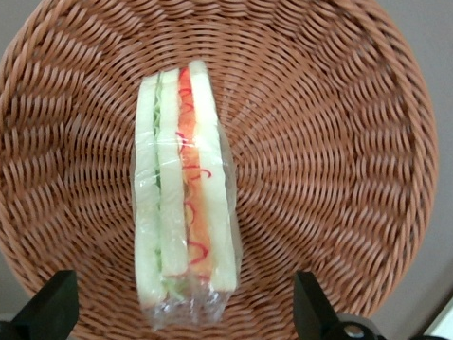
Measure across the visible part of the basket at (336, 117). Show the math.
Physical size: about 29.1 cm
Edge pixels: (14, 272), (400, 35)
Size in pixels = sqrt((400 - 14)^2 + (272 - 35)^2) = 453 px
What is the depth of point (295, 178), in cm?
27.6
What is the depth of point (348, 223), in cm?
27.8
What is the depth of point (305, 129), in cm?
27.0
